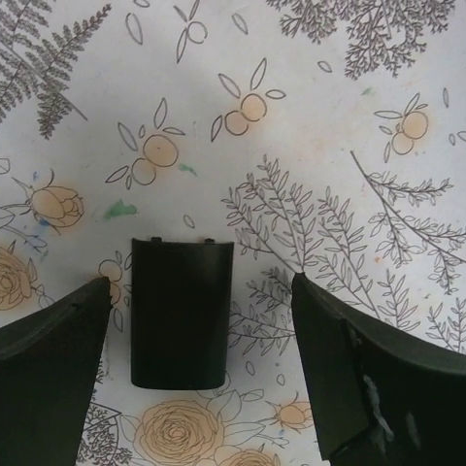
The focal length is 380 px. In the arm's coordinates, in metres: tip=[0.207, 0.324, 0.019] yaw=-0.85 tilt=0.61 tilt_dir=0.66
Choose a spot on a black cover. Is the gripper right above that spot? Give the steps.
Black cover: pixel (181, 279)
Where the gripper would land: (200, 286)
Offset right in the picture: about -0.007 m
Offset up in the picture: about 0.004 m
Picture right, in the arm's axes = (cos(yaw), sin(yaw)) = (cos(-0.85), sin(-0.85)) = (0.660, -0.751)
Picture up, in the arm's axes = (-sin(yaw), cos(yaw)) = (0.751, 0.660)
Move = offset right * picture right + offset up * picture up = -0.007 * (0.660, -0.751) + 0.004 * (0.751, 0.660) = (-0.002, 0.008) m
New position = tip + move = (0.207, 0.324) + (-0.002, 0.008) = (0.205, 0.332) m
Distance to move = sqrt((-0.002)^2 + 0.008^2) = 0.008 m
Lined up (within 0.02 m)? 0.008 < 0.02, so yes
